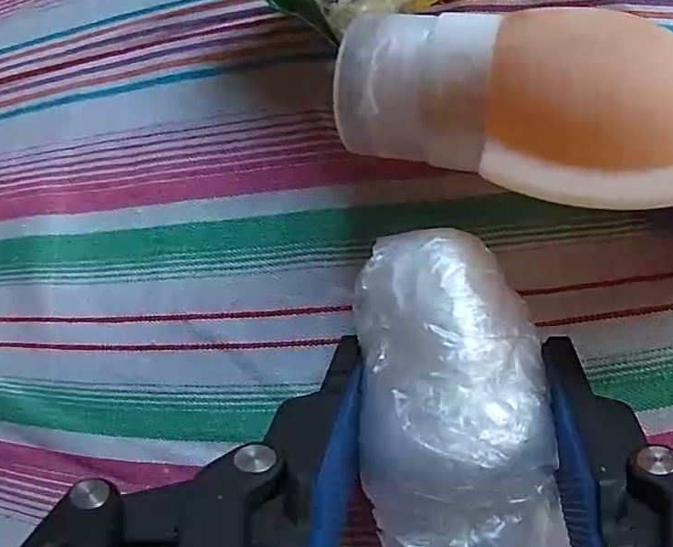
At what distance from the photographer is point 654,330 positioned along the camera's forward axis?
117mm

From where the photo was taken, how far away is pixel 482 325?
0.342 feet

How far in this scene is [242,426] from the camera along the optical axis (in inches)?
5.32

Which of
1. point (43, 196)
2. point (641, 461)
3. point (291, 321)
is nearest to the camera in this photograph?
point (641, 461)

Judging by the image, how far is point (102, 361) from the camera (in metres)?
0.15

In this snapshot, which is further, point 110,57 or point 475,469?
point 110,57

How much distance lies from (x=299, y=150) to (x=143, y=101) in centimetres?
5.6

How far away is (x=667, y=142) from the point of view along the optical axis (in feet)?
0.29

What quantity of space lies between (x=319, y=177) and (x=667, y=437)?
0.11 meters

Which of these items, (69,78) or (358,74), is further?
(69,78)

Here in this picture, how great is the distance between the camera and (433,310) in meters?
0.11

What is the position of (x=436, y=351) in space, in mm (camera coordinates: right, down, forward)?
(18, 15, 104)

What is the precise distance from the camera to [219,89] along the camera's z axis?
0.16 m

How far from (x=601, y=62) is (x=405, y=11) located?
6.3 cm

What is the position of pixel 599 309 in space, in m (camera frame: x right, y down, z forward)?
(0.061, 0.009, 0.121)

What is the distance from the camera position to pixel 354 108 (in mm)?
116

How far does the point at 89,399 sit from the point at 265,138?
0.09 meters

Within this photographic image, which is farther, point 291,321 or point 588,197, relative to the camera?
point 291,321

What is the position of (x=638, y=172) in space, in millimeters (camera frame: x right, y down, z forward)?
(54, -17, 88)

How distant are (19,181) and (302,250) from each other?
105 millimetres

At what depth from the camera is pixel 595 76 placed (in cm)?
9.1

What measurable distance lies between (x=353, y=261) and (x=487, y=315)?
42mm

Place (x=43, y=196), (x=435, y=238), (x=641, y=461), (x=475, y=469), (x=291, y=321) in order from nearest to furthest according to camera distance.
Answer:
(x=641, y=461), (x=475, y=469), (x=435, y=238), (x=291, y=321), (x=43, y=196)
